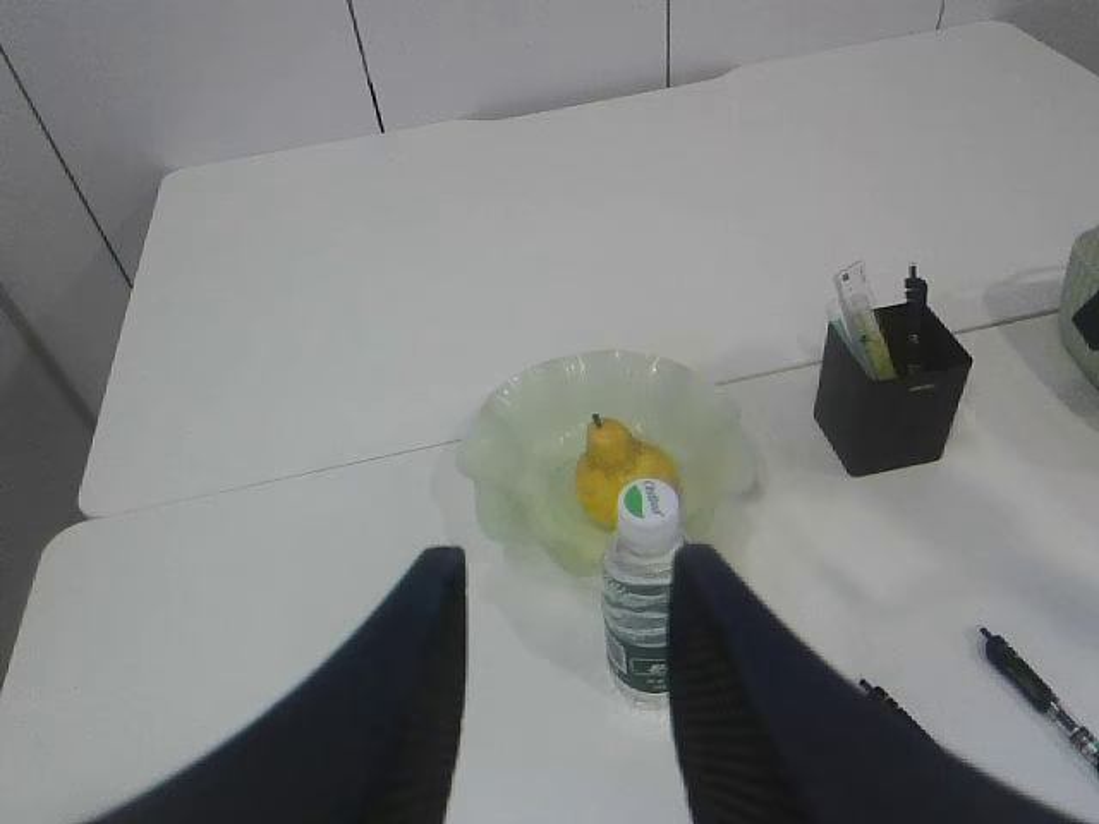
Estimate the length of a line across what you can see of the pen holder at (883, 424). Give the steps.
True size ≈ 12.6 cm
Edge pixels: (876, 471), (907, 306)
Size in the image = √((907 - 876)² + (471 - 306)²) = 168 px
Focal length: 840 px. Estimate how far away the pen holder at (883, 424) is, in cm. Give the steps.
Distance = focal length · true size / size in the image = 840 · 12.6 / 168 = 63.0 cm
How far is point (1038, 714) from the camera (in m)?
0.505
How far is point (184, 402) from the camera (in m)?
0.791
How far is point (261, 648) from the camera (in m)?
0.591
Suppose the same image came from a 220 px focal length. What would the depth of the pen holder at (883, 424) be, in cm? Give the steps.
Distance = focal length · true size / size in the image = 220 · 12.6 / 168 = 16.5 cm
